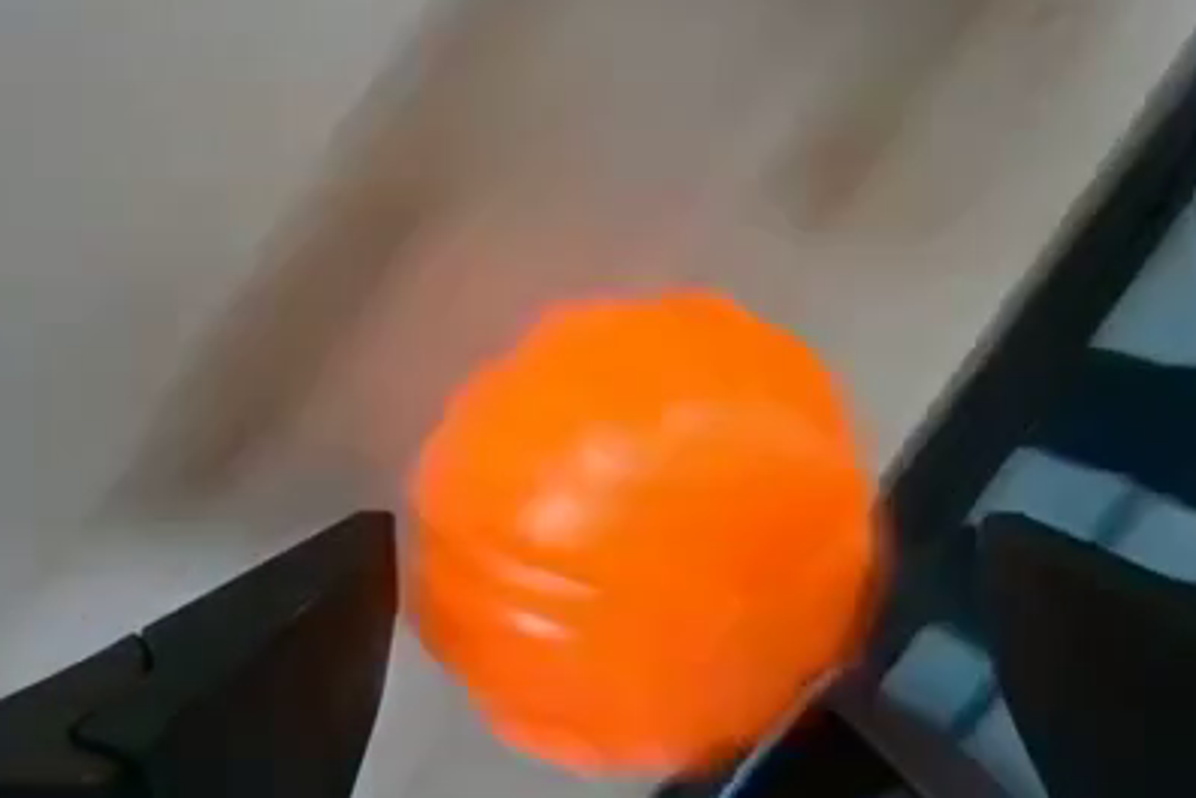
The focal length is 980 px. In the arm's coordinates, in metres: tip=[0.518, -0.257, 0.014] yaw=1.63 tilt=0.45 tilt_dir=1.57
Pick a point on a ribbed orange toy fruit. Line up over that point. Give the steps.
Ribbed orange toy fruit: at (644, 578)
Where the gripper would land: (711, 564)
Error right in the image ≈ -0.008 m
Error up in the image ≈ 0.001 m
Image right, in the arm's axes = (cos(yaw), sin(yaw)) = (cos(1.63), sin(1.63)) = (-0.059, 0.998)
Image up, in the arm's axes = (-sin(yaw), cos(yaw)) = (-0.998, -0.059)
Move = error right × image right + error up × image up = -0.008 × (-0.059, 0.998) + 0.001 × (-0.998, -0.059) = (-0.001, -0.008) m
New position = tip + move = (0.518, -0.257) + (-0.001, -0.008) = (0.517, -0.265) m
Length of the move = √((-0.001)² + (-0.008)²) = 0.008 m
Already lined up (within 0.02 m)? 0.008 < 0.02, so yes
